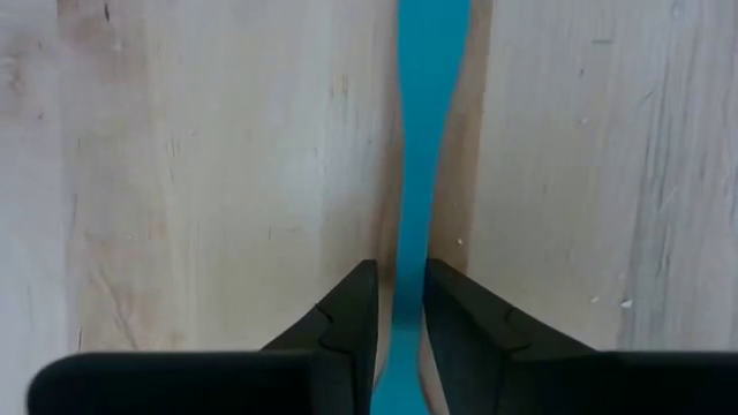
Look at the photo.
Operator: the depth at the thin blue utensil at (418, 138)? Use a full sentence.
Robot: The depth of the thin blue utensil at (418, 138) is 4.0 in.
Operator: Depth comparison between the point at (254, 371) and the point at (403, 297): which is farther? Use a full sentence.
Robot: Seen from the camera, of the point at (254, 371) and the point at (403, 297) the further one is the point at (403, 297).
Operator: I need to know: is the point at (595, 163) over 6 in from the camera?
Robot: No.
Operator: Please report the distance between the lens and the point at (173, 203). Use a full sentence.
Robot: The point at (173, 203) lies at roughly 4.5 in from the camera.
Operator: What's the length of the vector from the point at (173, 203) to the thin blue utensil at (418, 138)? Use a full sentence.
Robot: In the real scene, the point at (173, 203) and the thin blue utensil at (418, 138) are separated by 3.0 in, point to point.
